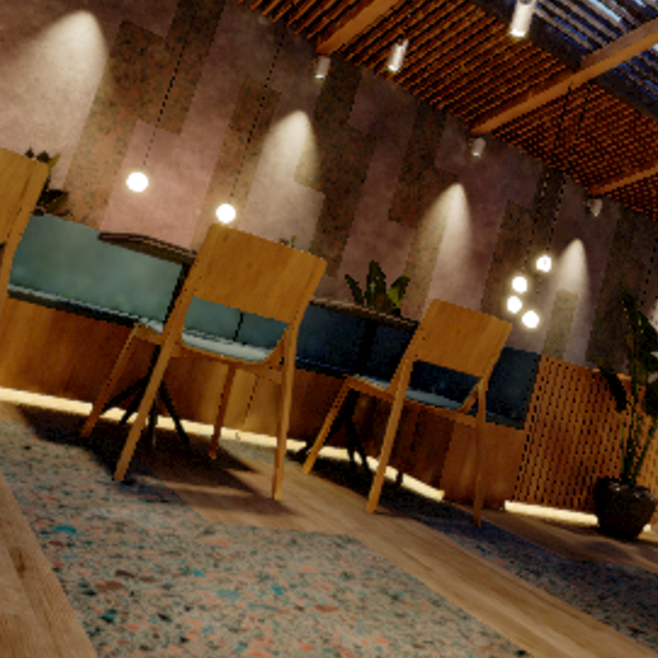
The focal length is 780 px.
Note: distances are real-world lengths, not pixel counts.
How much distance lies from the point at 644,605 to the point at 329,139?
27.3 ft

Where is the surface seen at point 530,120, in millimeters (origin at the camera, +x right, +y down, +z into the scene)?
(3013, -3105, 10913)

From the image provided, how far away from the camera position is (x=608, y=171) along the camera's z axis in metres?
11.9

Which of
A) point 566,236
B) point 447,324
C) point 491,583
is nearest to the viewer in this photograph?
point 491,583

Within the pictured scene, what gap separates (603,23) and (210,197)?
5566 millimetres

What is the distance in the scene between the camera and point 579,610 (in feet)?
7.70

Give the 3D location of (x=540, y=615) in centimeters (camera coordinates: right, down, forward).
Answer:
(60, 79, 220)

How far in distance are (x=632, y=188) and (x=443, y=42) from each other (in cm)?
473

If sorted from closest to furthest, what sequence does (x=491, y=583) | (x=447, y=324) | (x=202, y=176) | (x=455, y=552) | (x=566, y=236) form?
(x=491, y=583) < (x=455, y=552) < (x=447, y=324) < (x=202, y=176) < (x=566, y=236)

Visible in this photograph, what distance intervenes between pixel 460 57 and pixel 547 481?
7.36 m

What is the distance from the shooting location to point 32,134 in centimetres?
852

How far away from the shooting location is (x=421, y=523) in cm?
306

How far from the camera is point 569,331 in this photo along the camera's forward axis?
495 inches

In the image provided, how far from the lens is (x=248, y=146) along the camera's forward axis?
31.5 feet

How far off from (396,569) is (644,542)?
7.49ft

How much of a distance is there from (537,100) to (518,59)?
2.73 ft

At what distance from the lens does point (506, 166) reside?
11.5m

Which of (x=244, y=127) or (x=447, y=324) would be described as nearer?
(x=447, y=324)

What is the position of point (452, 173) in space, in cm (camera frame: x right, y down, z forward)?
(187, -231, 1109)

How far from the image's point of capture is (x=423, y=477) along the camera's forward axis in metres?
3.83

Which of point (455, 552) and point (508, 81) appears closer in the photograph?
point (455, 552)

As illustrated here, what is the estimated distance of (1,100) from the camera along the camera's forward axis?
8347mm

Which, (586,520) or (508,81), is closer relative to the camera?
(586,520)
